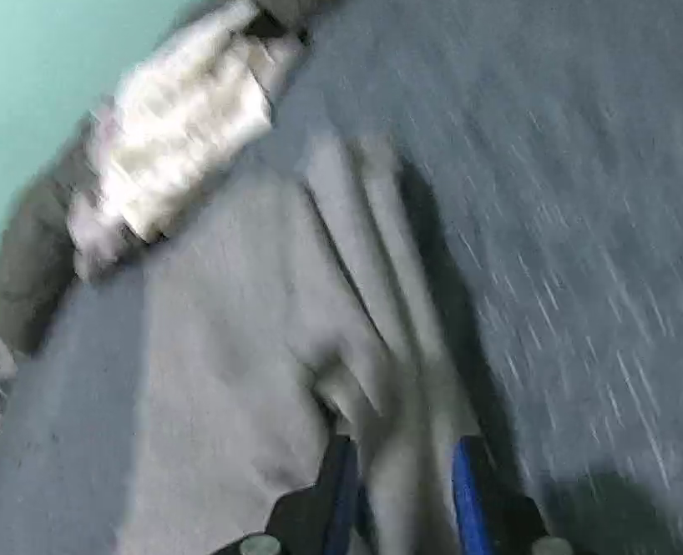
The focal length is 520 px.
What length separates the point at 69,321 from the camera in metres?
0.873

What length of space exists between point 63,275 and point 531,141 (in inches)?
39.11

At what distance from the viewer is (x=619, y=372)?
0.463ft

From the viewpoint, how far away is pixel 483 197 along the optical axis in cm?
24.2

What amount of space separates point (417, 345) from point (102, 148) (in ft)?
2.551

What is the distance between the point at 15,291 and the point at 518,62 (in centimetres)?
106.0

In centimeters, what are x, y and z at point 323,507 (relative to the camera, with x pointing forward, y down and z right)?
(9.1, 4.3, -0.4)

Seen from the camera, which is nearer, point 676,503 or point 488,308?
point 676,503

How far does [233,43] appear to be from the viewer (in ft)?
2.447

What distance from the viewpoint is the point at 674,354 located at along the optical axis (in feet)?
0.414

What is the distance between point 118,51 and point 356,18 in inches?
29.03

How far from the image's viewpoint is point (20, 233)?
0.948 metres

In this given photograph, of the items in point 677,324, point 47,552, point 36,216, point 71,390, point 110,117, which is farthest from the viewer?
point 36,216

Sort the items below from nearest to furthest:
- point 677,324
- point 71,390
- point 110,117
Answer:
point 677,324
point 71,390
point 110,117

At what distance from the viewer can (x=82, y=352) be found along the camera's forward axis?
2.299ft

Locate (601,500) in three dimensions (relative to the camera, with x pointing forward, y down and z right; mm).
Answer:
(122, 62, 72)

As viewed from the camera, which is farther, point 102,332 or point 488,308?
point 102,332

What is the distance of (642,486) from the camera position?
0.372 feet

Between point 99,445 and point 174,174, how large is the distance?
33.2cm

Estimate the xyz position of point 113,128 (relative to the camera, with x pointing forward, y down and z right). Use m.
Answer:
(0.776, -0.251, -0.379)

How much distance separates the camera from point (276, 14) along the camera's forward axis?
29.90 inches

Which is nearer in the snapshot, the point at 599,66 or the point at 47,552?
the point at 599,66

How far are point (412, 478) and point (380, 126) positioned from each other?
0.273 metres
